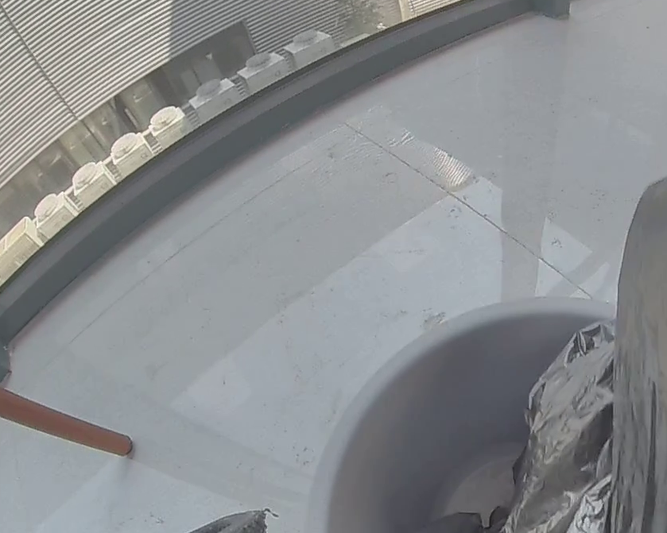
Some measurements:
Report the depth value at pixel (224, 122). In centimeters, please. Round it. Roughly 83 cm.
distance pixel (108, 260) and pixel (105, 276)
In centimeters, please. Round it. Roughly 3 cm.
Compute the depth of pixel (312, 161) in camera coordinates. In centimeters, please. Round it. Roughly 80 cm.
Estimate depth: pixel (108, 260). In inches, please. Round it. Roughly 30 in.
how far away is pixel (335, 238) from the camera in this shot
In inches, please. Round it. Roughly 25 in.
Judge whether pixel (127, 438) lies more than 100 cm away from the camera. No.
